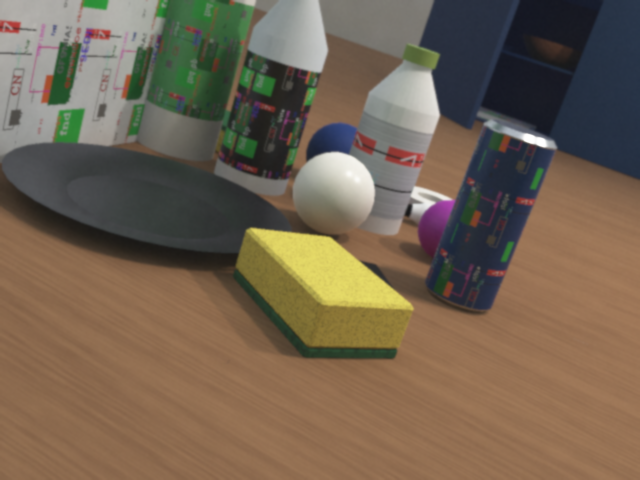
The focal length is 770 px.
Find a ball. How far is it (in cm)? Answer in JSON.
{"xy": [333, 193], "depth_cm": 59.9}
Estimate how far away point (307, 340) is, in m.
0.410
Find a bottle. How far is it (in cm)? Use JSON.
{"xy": [397, 137], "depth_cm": 66.0}
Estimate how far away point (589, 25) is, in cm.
210.5
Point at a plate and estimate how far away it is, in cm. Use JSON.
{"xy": [141, 195], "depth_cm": 57.3}
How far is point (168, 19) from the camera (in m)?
0.698
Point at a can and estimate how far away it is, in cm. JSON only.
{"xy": [489, 215], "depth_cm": 53.7}
